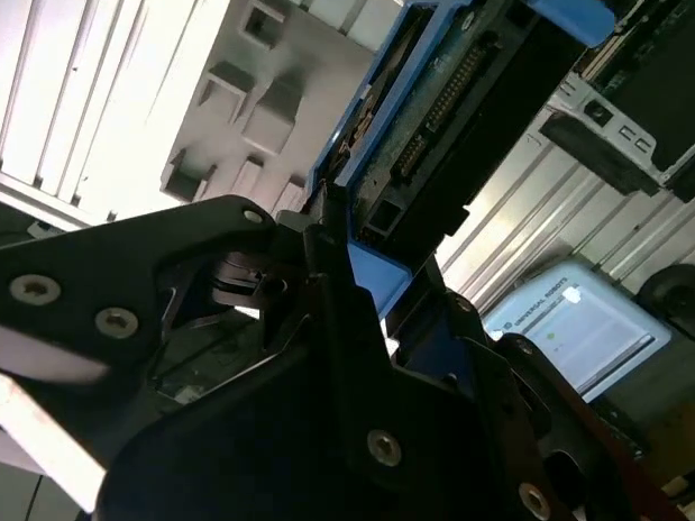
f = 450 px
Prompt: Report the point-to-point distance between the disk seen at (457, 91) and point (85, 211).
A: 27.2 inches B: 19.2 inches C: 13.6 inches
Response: B: 19.2 inches

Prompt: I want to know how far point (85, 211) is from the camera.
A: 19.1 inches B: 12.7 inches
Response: A: 19.1 inches

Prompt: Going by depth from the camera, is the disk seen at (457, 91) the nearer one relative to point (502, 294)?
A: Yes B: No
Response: A: Yes

